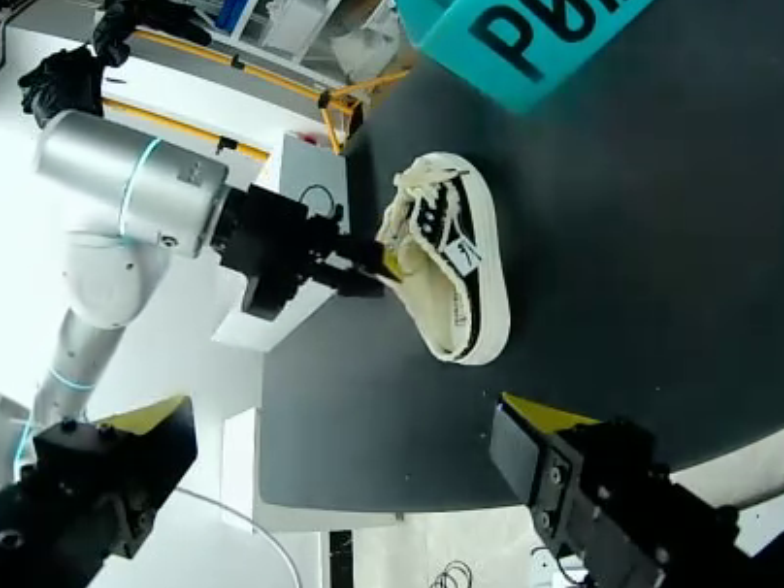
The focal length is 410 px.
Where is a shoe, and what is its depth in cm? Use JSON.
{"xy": [445, 264], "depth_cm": 35.9}
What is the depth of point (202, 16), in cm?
217.7
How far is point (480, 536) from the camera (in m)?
1.052
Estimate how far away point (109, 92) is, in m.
2.055
